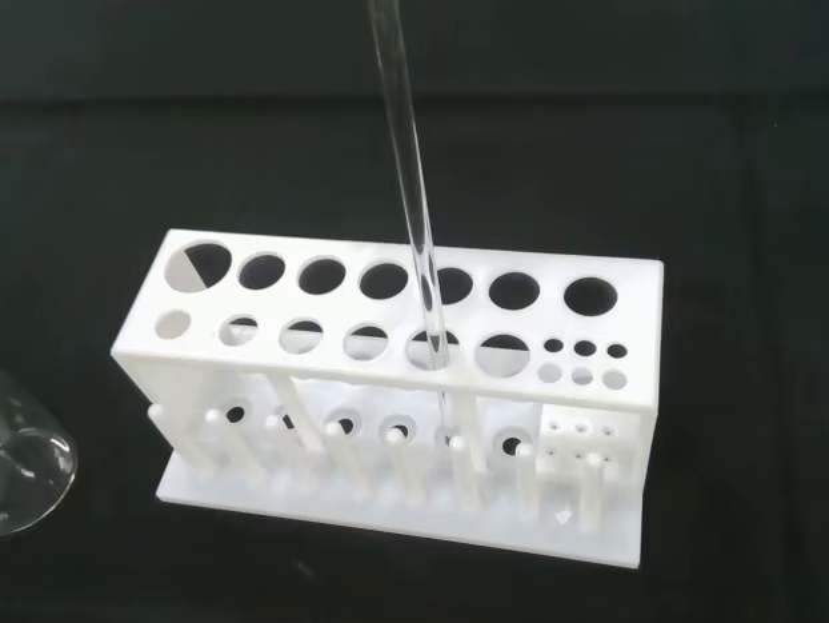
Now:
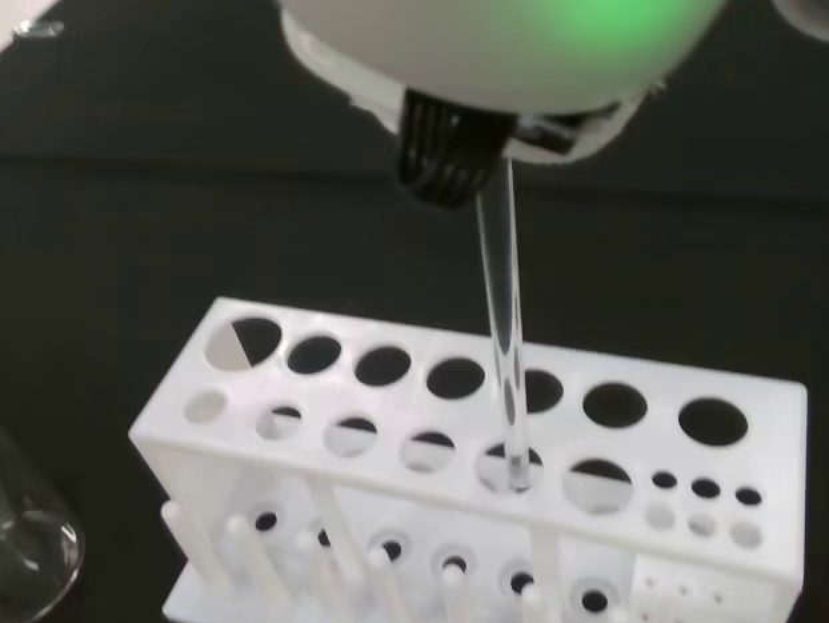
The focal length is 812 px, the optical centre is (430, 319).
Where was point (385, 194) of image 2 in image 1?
[305, 110]
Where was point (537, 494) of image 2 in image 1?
[456, 366]
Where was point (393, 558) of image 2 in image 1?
[348, 431]
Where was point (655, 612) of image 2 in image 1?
[558, 448]
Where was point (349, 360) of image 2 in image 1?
[293, 274]
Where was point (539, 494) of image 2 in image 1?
[457, 366]
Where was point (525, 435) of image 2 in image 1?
[442, 321]
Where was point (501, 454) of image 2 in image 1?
[425, 338]
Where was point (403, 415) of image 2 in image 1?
[343, 315]
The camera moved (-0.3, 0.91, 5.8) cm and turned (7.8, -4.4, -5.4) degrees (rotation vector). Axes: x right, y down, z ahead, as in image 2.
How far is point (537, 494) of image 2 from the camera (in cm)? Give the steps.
Same point in image 1: (456, 366)
Lens distortion: small
Without the rotation = (456, 366) rotated by (-7.8, 4.4, 5.4) degrees = (510, 484)
Disparity in x = 510 - 537 = -27 px
Pixels from centre = 510 - 430 = 80 px
Depth = (focal length * move right - pixels from centre * move ahead) / disparity = (812 * (-0.3) - 80 * 5.8) / (-27) = (-243.6 - 464) / (-27) = -707.6 / (-27) = 26.2 cm
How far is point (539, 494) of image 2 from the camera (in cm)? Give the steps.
Same point in image 1: (457, 366)
Lens distortion: small
Without the rotation = (457, 366) rotated by (-7.8, 4.4, 5.4) degrees = (511, 484)
Disparity in x = 511 - 539 = -28 px
Pixels from centre = 511 - 430 = 81 px
Depth = (focal length * move right - pixels from centre * move ahead) / disparity = (812 * (-0.3) - 81 * 5.8) / (-28) = (-243.6 - 469.8) / (-28) = -713.4 / (-28) = 25.5 cm
